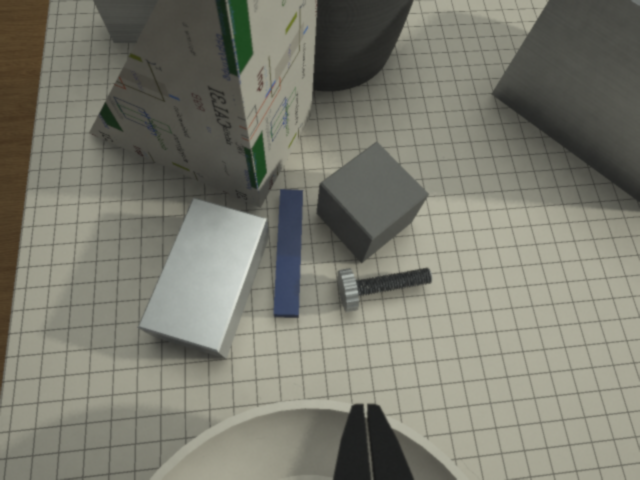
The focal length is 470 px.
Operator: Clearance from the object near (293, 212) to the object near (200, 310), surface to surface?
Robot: 4 millimetres
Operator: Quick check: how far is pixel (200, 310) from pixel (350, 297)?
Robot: 63 millimetres
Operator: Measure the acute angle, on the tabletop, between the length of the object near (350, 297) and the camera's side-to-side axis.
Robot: 11°
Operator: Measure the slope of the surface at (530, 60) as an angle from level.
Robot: 90°
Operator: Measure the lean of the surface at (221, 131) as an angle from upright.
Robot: 0°
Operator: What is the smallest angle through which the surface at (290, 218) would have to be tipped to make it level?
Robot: 0°
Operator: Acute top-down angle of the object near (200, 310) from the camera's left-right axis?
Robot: 74°
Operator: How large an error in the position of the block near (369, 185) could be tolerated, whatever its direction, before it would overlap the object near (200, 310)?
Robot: 26 millimetres
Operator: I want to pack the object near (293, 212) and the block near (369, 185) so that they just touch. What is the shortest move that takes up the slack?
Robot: 7 millimetres
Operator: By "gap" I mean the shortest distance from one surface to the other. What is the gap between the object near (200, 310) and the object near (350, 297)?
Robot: 36 millimetres
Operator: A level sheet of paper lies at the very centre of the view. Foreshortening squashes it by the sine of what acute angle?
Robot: 69°
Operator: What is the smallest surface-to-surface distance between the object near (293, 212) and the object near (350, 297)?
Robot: 17 millimetres
